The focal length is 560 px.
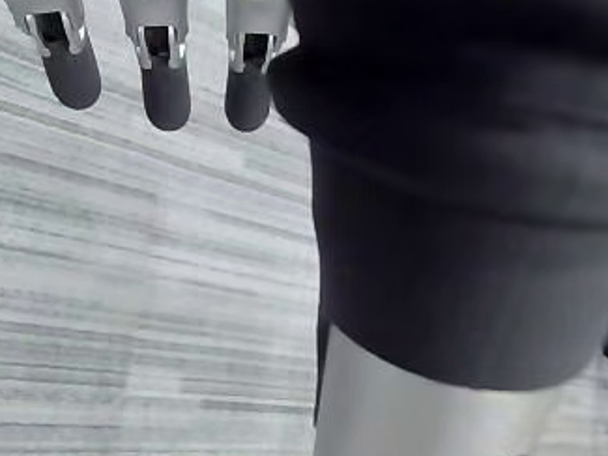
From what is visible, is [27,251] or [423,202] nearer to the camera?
[423,202]

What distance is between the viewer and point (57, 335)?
1.913ft

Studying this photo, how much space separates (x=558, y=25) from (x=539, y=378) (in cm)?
4.4

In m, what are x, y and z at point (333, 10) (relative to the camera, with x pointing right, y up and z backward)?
(0.003, 0.024, -0.060)

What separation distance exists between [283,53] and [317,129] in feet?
0.043

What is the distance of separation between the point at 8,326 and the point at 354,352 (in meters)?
0.576

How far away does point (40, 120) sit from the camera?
569 millimetres

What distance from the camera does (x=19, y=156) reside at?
0.558 meters

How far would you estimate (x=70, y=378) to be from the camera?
1.942 ft

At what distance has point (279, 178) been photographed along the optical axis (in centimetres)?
75.5

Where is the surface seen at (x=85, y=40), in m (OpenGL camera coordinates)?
(-0.059, 0.050, -0.145)

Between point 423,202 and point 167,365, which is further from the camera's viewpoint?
point 167,365

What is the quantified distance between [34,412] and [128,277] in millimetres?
163

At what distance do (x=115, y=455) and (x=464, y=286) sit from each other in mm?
651

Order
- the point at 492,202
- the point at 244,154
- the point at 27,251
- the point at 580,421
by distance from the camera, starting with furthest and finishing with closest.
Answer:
the point at 580,421, the point at 244,154, the point at 27,251, the point at 492,202

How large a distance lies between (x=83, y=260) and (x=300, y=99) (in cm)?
58.5

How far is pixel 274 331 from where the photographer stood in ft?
2.471

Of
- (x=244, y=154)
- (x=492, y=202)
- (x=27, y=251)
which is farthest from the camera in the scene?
(x=244, y=154)

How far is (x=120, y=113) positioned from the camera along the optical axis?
61.9cm

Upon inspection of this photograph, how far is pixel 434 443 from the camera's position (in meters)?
0.076

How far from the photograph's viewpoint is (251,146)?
72.5cm

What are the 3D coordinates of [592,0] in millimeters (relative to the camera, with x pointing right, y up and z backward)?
(27, 21, -53)
